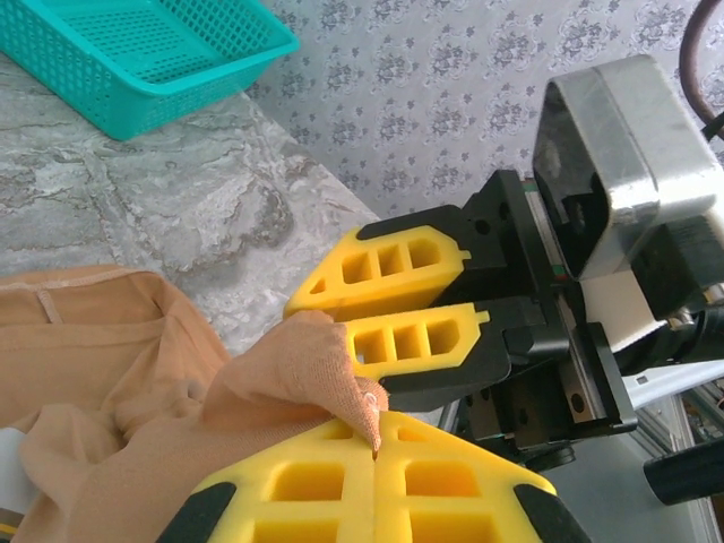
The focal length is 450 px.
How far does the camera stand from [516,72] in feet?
1.98

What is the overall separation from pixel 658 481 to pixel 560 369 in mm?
757

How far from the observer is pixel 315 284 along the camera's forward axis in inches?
5.99

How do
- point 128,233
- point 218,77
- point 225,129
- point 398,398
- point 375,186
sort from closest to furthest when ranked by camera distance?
point 398,398 → point 128,233 → point 218,77 → point 225,129 → point 375,186

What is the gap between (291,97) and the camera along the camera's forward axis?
29.32 inches

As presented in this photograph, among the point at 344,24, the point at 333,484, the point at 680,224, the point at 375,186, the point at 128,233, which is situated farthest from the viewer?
the point at 375,186

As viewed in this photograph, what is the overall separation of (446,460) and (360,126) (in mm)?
707

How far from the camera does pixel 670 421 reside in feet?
3.04

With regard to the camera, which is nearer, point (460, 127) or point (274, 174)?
point (274, 174)

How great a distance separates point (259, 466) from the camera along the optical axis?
68 mm

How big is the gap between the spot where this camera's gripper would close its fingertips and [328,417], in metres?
0.01

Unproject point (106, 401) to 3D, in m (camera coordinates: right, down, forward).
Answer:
(-0.191, 0.094, 0.322)

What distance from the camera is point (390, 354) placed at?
13.7cm

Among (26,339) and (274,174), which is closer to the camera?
(26,339)

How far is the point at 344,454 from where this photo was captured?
7.2cm

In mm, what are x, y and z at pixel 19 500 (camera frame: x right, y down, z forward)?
(-184, 121, 232)

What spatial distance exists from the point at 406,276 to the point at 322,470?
0.284 ft

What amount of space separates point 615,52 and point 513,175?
1.743 feet

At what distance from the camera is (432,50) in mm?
630

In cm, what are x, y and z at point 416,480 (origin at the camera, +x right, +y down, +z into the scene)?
(0.8, 3.4, 7.2)

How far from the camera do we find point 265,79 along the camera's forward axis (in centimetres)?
74.6

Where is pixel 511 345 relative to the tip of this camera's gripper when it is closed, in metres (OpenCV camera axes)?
(0.042, -0.013, 0.040)

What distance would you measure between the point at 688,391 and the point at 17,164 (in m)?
1.36

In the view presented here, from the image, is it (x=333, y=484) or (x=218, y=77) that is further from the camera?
(x=218, y=77)

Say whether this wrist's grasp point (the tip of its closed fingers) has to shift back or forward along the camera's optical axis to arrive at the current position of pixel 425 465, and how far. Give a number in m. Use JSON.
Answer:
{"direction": "back", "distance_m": 0.022}

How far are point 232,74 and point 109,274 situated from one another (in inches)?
10.74

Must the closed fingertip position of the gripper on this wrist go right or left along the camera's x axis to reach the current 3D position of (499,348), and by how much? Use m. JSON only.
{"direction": "right", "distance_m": 0.038}
